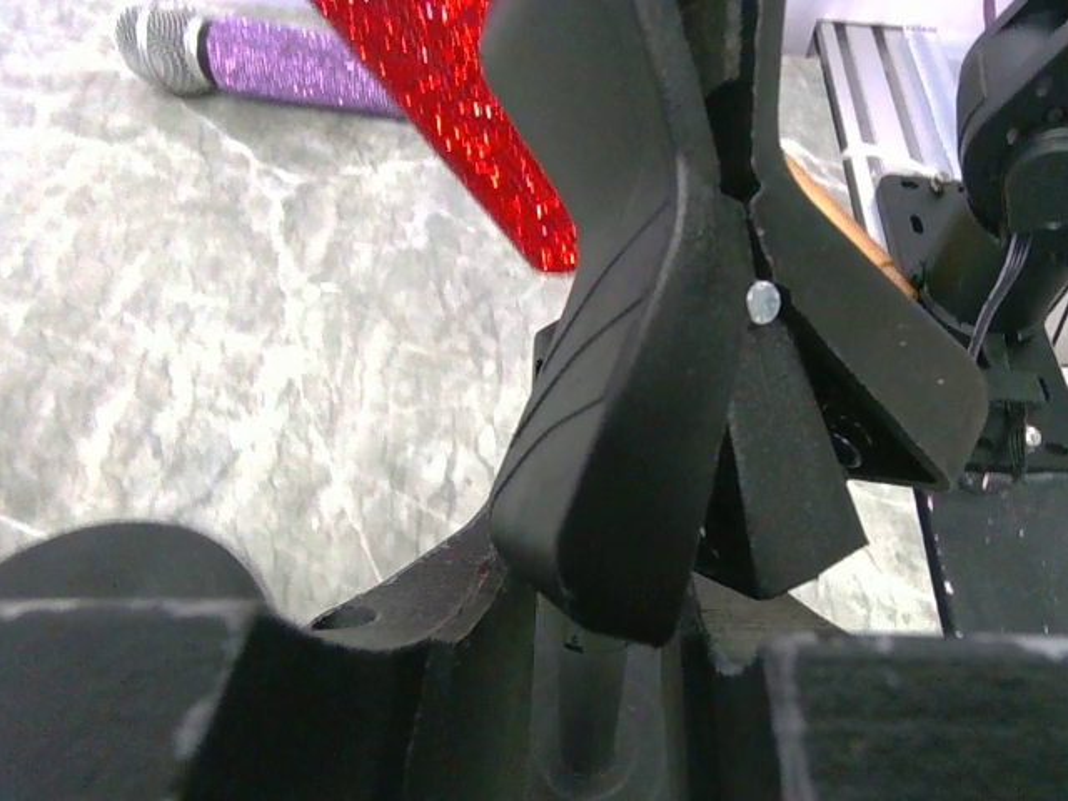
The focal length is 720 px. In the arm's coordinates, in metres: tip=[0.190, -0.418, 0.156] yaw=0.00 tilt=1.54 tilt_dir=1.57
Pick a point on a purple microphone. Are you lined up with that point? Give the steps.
Purple microphone: pixel (279, 62)
Where the gripper would land if lowered vertically: (609, 489)
Error right in the image ≈ -0.199 m
Error up in the image ≈ 0.325 m
Image right, in the arm's axes = (cos(yaw), sin(yaw)) = (cos(0.00), sin(0.00)) = (1.000, 0.000)
Image up, in the arm's axes = (-sin(yaw), cos(yaw)) = (0.000, 1.000)
Move = error right × image right + error up × image up = -0.199 × (1.000, 0.000) + 0.325 × (0.000, 1.000) = (-0.199, 0.325) m
New position = tip + move = (0.190, -0.418) + (-0.199, 0.325) = (-0.009, -0.093) m
Distance to move = √((-0.199)² + 0.325²) = 0.381 m
Lined up (within 0.02 m)? 0.381 ≥ 0.02, so no
